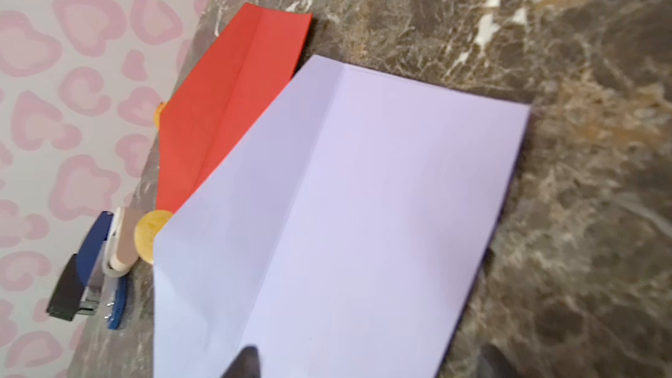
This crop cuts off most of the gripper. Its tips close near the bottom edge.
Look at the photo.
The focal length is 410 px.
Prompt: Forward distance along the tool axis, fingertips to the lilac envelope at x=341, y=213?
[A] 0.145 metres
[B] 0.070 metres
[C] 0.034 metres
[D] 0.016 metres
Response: B

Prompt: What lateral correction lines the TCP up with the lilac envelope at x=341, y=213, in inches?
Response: 0.4 inches left

